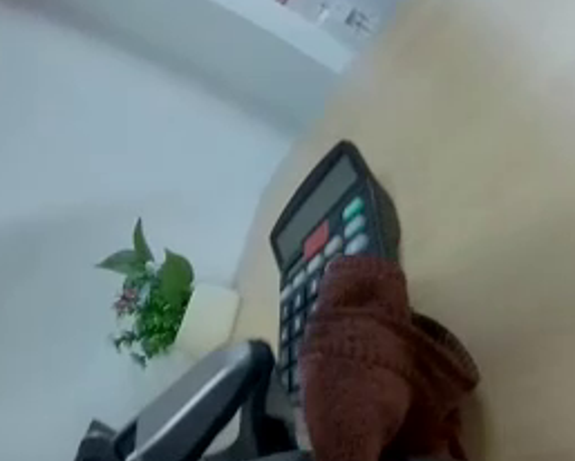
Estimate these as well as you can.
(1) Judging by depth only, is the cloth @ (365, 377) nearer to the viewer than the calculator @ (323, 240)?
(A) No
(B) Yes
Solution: B
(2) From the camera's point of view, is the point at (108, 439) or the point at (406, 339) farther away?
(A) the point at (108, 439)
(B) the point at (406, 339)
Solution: A
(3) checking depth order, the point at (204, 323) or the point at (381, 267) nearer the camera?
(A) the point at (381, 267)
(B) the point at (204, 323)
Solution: A
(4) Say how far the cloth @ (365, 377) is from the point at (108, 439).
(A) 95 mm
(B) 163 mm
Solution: B
